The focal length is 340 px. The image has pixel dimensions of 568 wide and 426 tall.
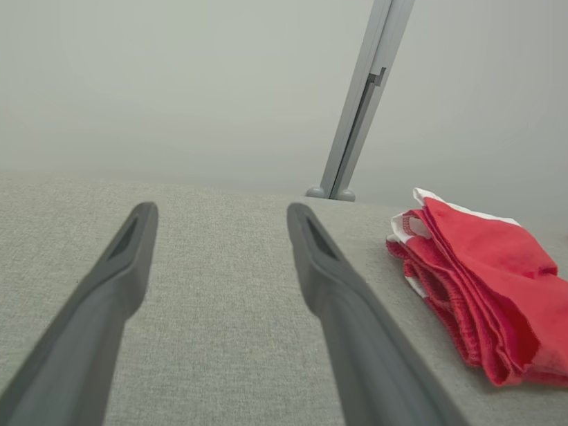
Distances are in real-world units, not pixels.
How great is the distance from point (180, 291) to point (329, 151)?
540 mm

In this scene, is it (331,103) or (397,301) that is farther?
(331,103)

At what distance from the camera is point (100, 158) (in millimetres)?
663

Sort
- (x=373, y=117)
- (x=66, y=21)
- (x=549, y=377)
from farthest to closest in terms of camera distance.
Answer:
(x=373, y=117)
(x=66, y=21)
(x=549, y=377)

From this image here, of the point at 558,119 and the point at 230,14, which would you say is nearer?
the point at 230,14

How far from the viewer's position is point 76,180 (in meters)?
0.379

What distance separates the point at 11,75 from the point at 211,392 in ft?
2.265

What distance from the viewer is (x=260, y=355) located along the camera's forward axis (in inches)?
8.95

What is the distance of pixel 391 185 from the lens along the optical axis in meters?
0.800

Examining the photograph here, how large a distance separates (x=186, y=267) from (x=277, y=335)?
9.4cm

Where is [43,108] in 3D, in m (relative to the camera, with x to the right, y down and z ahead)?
(-0.470, -0.206, 0.593)

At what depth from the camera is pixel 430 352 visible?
0.261 m

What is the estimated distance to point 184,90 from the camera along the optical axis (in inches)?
24.24

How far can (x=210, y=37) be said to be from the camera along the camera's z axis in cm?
57.4

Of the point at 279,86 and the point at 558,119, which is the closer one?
the point at 279,86

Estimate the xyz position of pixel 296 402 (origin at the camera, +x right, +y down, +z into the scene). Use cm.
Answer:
(0.7, 11.1, 20.8)

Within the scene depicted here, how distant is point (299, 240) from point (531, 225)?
0.525 m

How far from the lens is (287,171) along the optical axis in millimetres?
737

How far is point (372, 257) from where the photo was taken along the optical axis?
349 millimetres

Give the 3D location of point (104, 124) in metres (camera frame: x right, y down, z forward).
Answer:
(-0.357, -0.177, 0.628)

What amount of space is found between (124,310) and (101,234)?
0.845ft

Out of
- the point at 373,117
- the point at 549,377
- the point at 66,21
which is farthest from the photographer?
the point at 373,117

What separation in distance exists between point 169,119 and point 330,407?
58.1 centimetres
